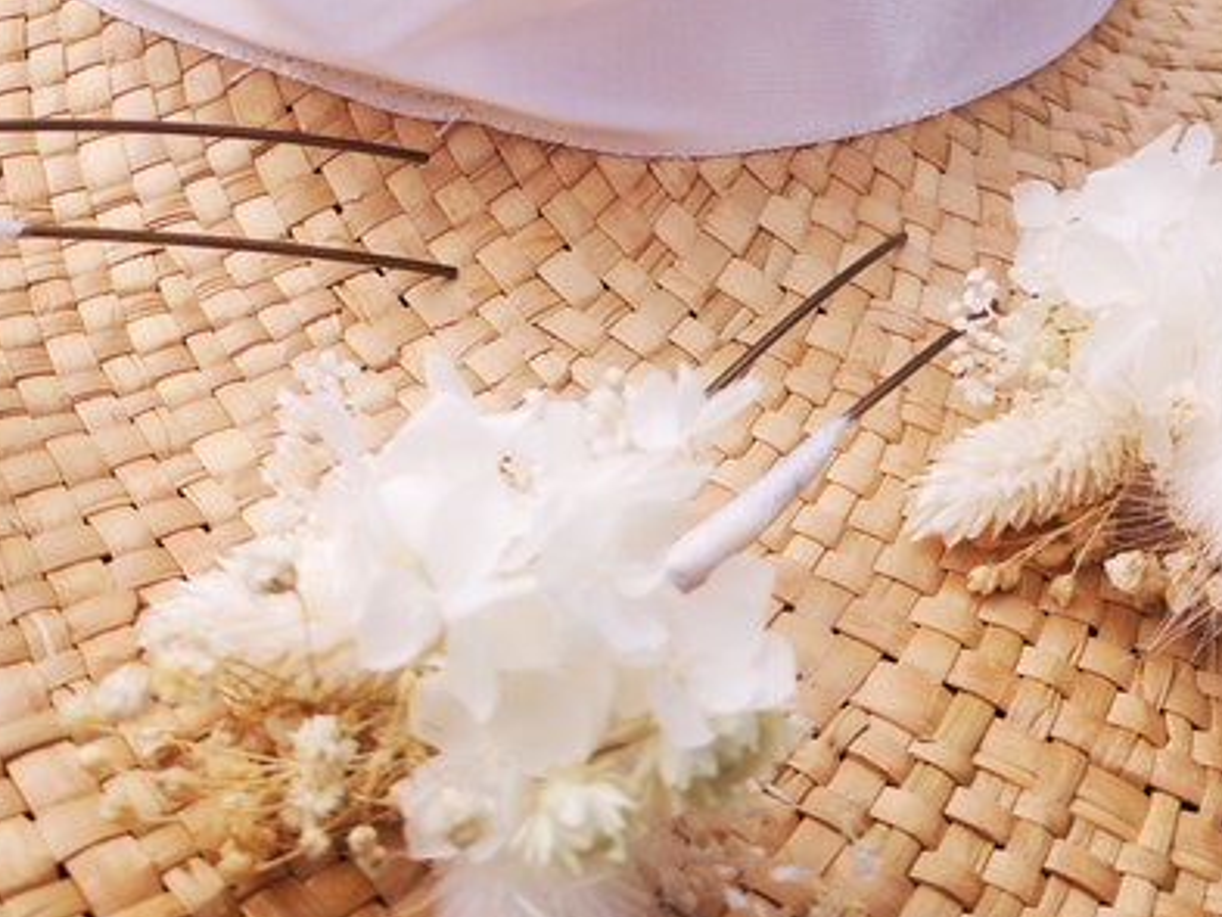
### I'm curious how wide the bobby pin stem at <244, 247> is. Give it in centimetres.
It's about 0.2 centimetres across.

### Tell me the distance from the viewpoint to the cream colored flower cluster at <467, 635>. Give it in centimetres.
Close to 25.3 centimetres.

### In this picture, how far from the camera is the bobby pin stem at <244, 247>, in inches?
The bobby pin stem at <244, 247> sits about 12.2 inches away.

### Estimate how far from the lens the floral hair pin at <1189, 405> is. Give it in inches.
12.2 inches, roughly.

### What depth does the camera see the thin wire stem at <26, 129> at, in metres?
About 0.309 metres from the camera.

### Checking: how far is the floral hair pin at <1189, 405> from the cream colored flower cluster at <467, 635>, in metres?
Best guess: 0.098 metres.

